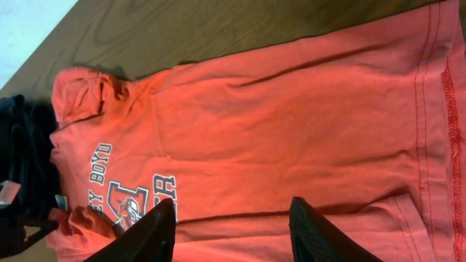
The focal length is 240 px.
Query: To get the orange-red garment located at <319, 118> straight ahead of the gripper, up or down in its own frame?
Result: down
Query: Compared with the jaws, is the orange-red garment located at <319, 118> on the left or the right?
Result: right
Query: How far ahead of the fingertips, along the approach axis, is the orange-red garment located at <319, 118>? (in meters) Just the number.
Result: 0.173
